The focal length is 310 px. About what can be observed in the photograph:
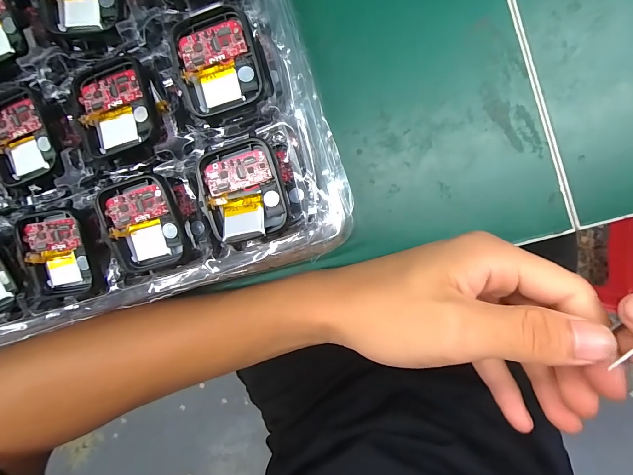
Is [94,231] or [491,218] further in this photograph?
[491,218]

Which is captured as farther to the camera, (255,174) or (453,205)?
(453,205)

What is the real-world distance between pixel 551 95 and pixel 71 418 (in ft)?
1.12

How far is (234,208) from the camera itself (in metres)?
0.14

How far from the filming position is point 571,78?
0.19 meters

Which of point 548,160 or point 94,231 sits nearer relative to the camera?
point 94,231

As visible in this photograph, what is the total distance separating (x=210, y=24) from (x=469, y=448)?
0.38 meters

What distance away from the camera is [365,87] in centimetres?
20.6

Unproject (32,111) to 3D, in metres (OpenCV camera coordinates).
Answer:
(-0.138, -0.062, 0.149)

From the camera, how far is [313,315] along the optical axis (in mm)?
166

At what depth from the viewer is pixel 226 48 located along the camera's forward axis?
13.8 cm

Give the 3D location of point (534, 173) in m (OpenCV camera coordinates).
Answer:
(0.136, -0.041, 0.197)

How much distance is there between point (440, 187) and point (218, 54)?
0.15 meters

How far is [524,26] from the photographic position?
19.1cm

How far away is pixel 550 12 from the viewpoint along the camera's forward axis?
189 mm

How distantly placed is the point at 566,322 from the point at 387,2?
0.21 metres

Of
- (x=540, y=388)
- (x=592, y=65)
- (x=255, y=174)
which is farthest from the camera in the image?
(x=592, y=65)

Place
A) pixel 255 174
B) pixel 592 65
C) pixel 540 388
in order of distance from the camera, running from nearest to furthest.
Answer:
pixel 255 174 < pixel 540 388 < pixel 592 65

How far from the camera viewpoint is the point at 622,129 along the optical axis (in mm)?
191

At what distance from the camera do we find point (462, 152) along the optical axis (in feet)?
0.66

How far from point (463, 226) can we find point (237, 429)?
101.7cm

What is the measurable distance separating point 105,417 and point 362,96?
257 millimetres

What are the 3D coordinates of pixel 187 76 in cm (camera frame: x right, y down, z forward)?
(-5.9, -7.4, 14.1)
